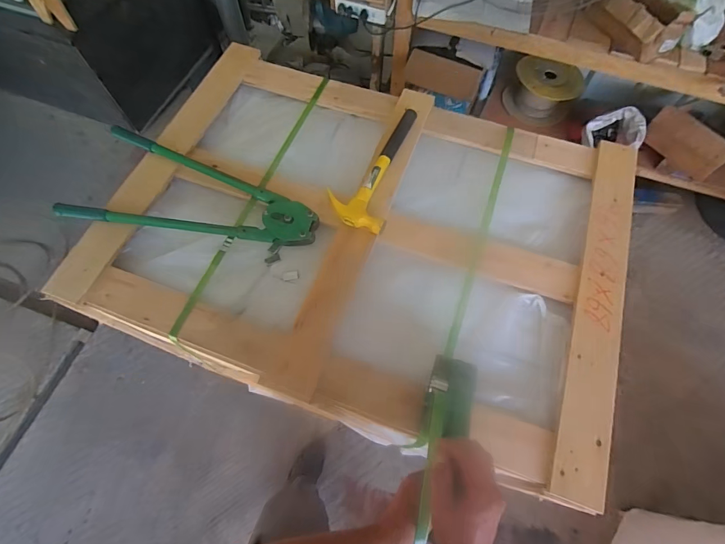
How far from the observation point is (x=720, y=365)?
1.600 meters

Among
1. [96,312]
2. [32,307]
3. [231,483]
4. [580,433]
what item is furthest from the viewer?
[32,307]

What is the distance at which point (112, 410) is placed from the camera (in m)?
1.482

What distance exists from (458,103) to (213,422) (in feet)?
5.442

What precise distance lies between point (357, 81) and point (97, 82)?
123.9 centimetres

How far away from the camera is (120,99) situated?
1.731 metres

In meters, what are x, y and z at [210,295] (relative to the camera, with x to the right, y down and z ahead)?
(-0.294, 0.046, 0.718)

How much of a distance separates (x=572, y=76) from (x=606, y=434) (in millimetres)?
1711

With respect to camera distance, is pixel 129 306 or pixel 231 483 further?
pixel 231 483

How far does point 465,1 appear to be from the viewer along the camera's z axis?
136.4cm

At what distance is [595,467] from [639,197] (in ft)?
5.353

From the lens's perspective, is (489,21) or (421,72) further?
(421,72)

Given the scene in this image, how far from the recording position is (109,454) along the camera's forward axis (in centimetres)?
141.9

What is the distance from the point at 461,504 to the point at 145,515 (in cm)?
145.5

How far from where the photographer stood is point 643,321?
1.701 m

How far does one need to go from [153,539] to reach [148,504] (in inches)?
4.52

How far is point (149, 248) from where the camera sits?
0.780 metres

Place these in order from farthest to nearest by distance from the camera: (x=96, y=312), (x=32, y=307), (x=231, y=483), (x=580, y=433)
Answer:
(x=32, y=307) > (x=231, y=483) > (x=96, y=312) > (x=580, y=433)

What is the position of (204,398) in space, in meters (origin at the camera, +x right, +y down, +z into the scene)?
(-0.625, 0.501, 1.466)

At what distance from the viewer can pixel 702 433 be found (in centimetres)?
154.3

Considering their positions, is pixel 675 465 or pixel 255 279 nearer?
pixel 255 279

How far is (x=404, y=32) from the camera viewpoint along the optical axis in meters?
1.489

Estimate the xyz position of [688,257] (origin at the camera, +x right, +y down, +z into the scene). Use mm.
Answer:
(1509, -69, 1720)
